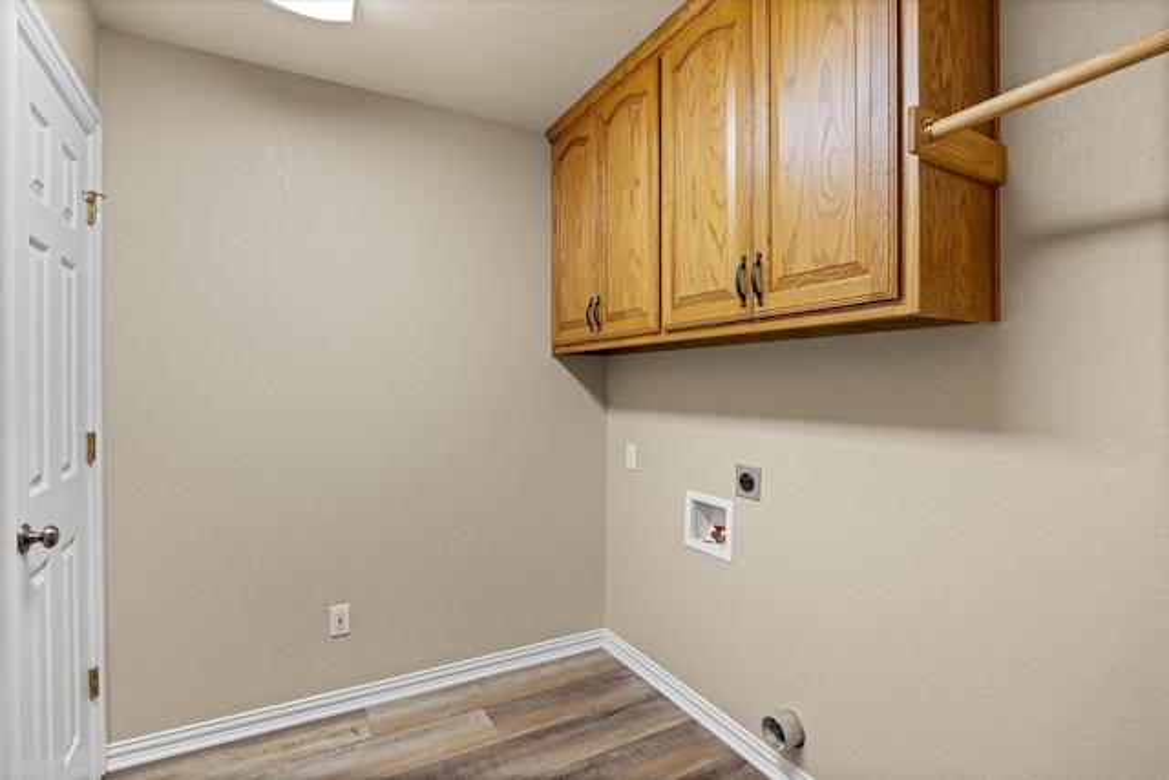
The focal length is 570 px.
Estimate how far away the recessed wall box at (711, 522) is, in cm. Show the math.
Edge pixels: (687, 491), (730, 561)
Real size ~ 31.6 cm
Size in the image = sqrt((730 - 687)**2 + (561 - 491)**2) = 82 px
Distance from the camera = focal length * real size / size in the image = 570 * 31.6 / 82 = 219.7 cm
